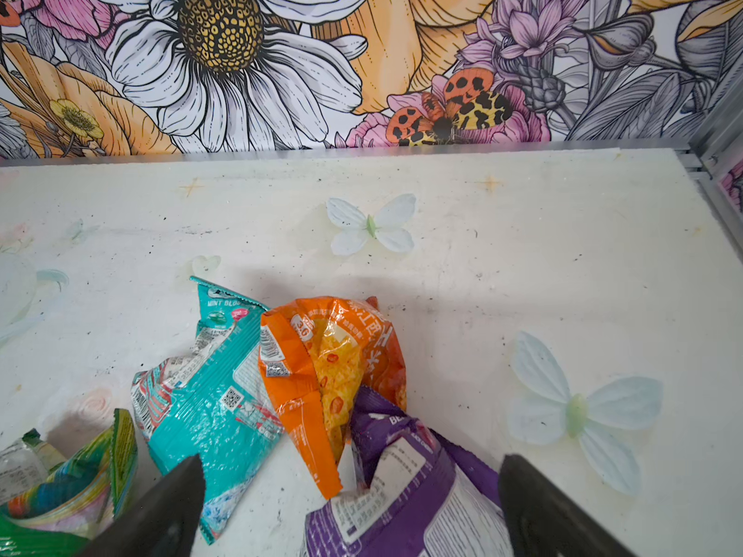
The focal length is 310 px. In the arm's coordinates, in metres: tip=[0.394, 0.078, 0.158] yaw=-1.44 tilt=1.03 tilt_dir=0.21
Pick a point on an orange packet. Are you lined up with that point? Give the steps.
Orange packet: at (330, 349)
Where the gripper would land if lowered vertically: (367, 486)
Gap right in the picture ≈ -0.025 m
Gap up in the picture ≈ 0.078 m
Picture right, in the arm's axes = (cos(yaw), sin(yaw)) = (cos(-1.44), sin(-1.44)) = (0.130, -0.991)
Picture up, in the arm's axes = (-sin(yaw), cos(yaw)) = (0.991, 0.130)
Move = gap right × picture right + gap up × picture up = -0.025 × (0.130, -0.991) + 0.078 × (0.991, 0.130) = (0.074, 0.035) m
New position = tip + move = (0.394, 0.078) + (0.074, 0.035) = (0.468, 0.113) m
Length of the move = √(0.074² + 0.035²) = 0.082 m
Lined up (within 0.02 m)? 0.082 ≥ 0.02, so no
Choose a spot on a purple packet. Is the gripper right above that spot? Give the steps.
Purple packet: at (420, 507)
Where the gripper would land if lowered vertically: (367, 486)
Gap right in the picture ≈ 0.026 m
Gap up in the picture ≈ -0.008 m
Picture right, in the arm's axes = (cos(yaw), sin(yaw)) = (cos(-1.44), sin(-1.44)) = (0.130, -0.991)
Picture up, in the arm's axes = (-sin(yaw), cos(yaw)) = (0.991, 0.130)
Move = gap right × picture right + gap up × picture up = 0.026 × (0.130, -0.991) + (-0.008) × (0.991, 0.130) = (-0.005, -0.027) m
New position = tip + move = (0.394, 0.078) + (-0.005, -0.027) = (0.389, 0.051) m
Length of the move = √((-0.005)² + (-0.027)²) = 0.027 m
Lined up (within 0.02 m)? 0.027 ≥ 0.02, so no
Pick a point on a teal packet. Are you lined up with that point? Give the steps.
Teal packet: at (204, 411)
Where the gripper would land if lowered vertically: (367, 486)
Gap right in the picture ≈ -0.109 m
Gap up in the picture ≈ 0.043 m
Picture right, in the arm's axes = (cos(yaw), sin(yaw)) = (cos(-1.44), sin(-1.44)) = (0.130, -0.991)
Picture up, in the arm's axes = (-sin(yaw), cos(yaw)) = (0.991, 0.130)
Move = gap right × picture right + gap up × picture up = -0.109 × (0.130, -0.991) + 0.043 × (0.991, 0.130) = (0.028, 0.114) m
New position = tip + move = (0.394, 0.078) + (0.028, 0.114) = (0.422, 0.192) m
Length of the move = √(0.028² + 0.114²) = 0.117 m
Lined up (within 0.02 m)? 0.117 ≥ 0.02, so no
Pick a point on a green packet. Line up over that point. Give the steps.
Green packet: at (36, 503)
Where the gripper would land if lowered vertically: (367, 486)
Gap right in the picture ≈ -0.187 m
Gap up in the picture ≈ -0.007 m
Picture right, in the arm's axes = (cos(yaw), sin(yaw)) = (cos(-1.44), sin(-1.44)) = (0.130, -0.991)
Picture up, in the arm's axes = (-sin(yaw), cos(yaw)) = (0.991, 0.130)
Move = gap right × picture right + gap up × picture up = -0.187 × (0.130, -0.991) + (-0.007) × (0.991, 0.130) = (-0.031, 0.184) m
New position = tip + move = (0.394, 0.078) + (-0.031, 0.184) = (0.363, 0.262) m
Length of the move = √((-0.031)² + 0.184²) = 0.187 m
Already lined up (within 0.02 m)? 0.187 ≥ 0.02, so no
